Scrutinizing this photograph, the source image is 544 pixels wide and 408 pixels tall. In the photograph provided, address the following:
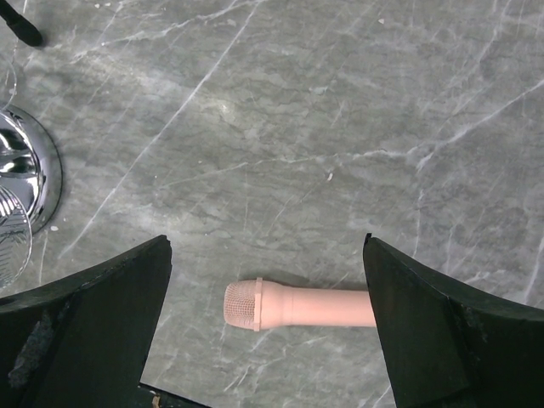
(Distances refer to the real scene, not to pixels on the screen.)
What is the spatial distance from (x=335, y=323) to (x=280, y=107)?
0.212m

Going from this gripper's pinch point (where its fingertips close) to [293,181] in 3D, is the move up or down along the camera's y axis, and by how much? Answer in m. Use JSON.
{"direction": "up", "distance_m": 0.039}

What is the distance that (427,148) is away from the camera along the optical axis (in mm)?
323

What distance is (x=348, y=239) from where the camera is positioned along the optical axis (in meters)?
0.336

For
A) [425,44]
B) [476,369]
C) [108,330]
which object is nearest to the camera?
[476,369]

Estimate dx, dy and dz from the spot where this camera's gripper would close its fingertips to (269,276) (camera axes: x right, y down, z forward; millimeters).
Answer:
(-3, 58, 195)

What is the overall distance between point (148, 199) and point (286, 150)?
0.490ft

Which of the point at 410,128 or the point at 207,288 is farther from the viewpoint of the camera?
the point at 207,288

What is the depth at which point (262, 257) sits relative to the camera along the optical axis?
34.2 cm

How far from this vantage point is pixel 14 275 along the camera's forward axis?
0.345 metres

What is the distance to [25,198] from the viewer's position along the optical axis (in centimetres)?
32.1

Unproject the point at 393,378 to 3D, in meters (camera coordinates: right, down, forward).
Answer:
(0.038, 0.058, 0.110)

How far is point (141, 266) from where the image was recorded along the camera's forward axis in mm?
117

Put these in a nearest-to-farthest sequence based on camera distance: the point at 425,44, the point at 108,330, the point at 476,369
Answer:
the point at 476,369 → the point at 108,330 → the point at 425,44

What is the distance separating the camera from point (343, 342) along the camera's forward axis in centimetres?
34.9

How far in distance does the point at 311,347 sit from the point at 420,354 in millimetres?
285

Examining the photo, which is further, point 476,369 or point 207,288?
point 207,288

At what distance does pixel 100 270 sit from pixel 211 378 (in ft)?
1.021

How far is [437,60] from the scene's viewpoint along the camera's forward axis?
1.028 feet

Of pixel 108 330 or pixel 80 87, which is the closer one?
pixel 108 330

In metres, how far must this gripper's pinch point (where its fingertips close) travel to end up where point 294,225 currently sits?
0.189

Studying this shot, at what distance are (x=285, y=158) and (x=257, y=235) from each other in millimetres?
83

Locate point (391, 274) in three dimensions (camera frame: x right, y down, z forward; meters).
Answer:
(0.038, 0.024, 0.112)

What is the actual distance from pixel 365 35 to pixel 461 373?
1.034 ft

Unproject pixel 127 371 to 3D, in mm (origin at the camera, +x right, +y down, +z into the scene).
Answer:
(-49, 55, 107)

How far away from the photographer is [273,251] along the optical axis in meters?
0.341

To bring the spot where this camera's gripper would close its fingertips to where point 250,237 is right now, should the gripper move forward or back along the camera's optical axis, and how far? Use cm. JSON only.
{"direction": "forward", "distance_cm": 19.1}
